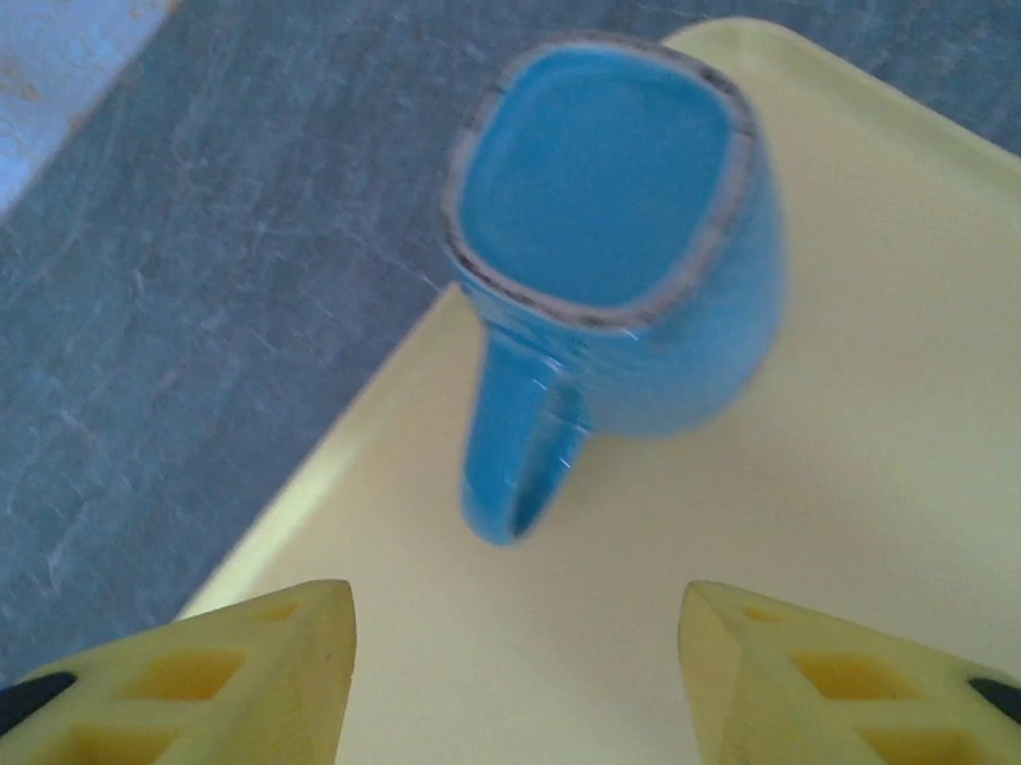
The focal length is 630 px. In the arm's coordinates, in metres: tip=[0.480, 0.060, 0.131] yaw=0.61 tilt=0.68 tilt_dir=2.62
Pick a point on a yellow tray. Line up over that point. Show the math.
Yellow tray: at (852, 493)
Where the gripper would land: (630, 540)
Gap right in the picture ≈ 0.064 m
Gap up in the picture ≈ 0.015 m
Picture right, in the arm's axes = (cos(yaw), sin(yaw)) = (cos(0.61), sin(0.61)) = (0.820, 0.573)
Picture up, in the arm's axes = (-sin(yaw), cos(yaw)) = (-0.573, 0.820)
Move = gap right × picture right + gap up × picture up = 0.064 × (0.820, 0.573) + 0.015 × (-0.573, 0.820) = (0.044, 0.049) m
Target = tip + move = (0.480, 0.060) + (0.044, 0.049) = (0.524, 0.109) m
Distance to move = √(0.044² + 0.049²) = 0.066 m
Lined up before moving (within 0.02 m)? 0.066 ≥ 0.02, so no
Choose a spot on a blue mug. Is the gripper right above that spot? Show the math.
Blue mug: at (611, 206)
Where the gripper would land: (630, 540)
Gap right in the picture ≈ 0.014 m (measured parallel to the ground, though from here the point appears left of the landing spot)
Gap up in the picture ≈ 0.064 m
Picture right, in the arm's axes = (cos(yaw), sin(yaw)) = (cos(0.61), sin(0.61)) = (0.820, 0.573)
Picture up, in the arm's axes = (-sin(yaw), cos(yaw)) = (-0.573, 0.820)
Move = gap right × picture right + gap up × picture up = 0.014 × (0.820, 0.573) + 0.064 × (-0.573, 0.820) = (-0.025, 0.061) m
Target = tip + move = (0.480, 0.060) + (-0.025, 0.061) = (0.455, 0.121) m
Distance to move = √((-0.025)² + 0.061²) = 0.066 m
Lined up (within 0.02 m)? 0.066 ≥ 0.02, so no
